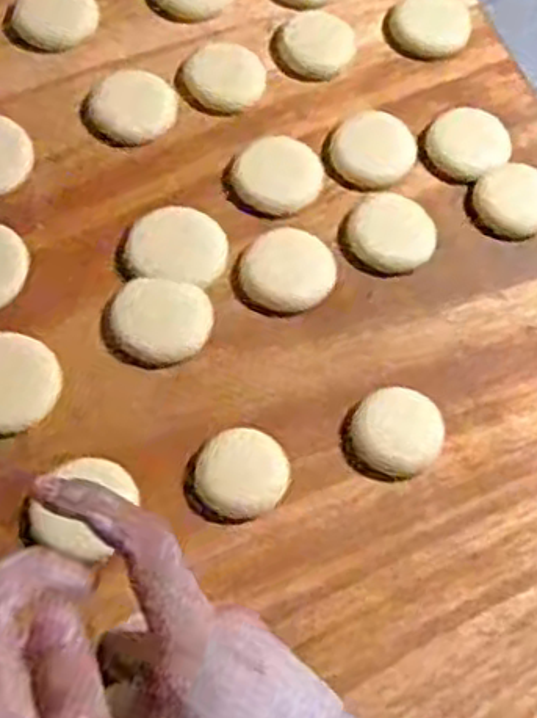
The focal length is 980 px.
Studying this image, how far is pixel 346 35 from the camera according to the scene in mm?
651

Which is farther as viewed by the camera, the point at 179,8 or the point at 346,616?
the point at 179,8

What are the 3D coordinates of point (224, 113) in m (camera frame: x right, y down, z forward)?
(-0.028, -0.160, 0.634)

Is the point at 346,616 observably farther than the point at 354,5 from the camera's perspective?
No

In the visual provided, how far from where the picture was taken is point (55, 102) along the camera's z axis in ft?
2.053

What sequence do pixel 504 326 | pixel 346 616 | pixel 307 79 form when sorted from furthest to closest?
pixel 307 79 > pixel 504 326 > pixel 346 616

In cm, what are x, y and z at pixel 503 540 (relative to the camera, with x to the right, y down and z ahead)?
(12.7, 9.7, 53.1)

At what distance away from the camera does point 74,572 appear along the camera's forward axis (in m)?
0.352

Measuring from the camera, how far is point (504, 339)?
0.572 metres

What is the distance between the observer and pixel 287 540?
526 mm

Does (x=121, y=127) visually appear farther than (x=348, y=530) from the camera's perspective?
Yes

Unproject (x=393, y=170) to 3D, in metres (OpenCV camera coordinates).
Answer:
(0.080, -0.120, 0.615)

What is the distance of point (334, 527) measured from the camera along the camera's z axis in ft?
1.748

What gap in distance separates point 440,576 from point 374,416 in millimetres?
91

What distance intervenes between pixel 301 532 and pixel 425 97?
1.018 ft

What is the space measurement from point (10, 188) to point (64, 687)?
1.154 feet

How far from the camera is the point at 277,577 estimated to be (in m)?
0.518

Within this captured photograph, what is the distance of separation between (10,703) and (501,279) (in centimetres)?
38.0

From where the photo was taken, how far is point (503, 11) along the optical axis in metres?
2.057

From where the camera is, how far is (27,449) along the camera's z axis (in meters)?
0.546

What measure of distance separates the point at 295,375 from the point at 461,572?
0.468 ft

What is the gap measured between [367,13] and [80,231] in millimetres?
250

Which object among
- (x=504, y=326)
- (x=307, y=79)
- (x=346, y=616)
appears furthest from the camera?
(x=307, y=79)
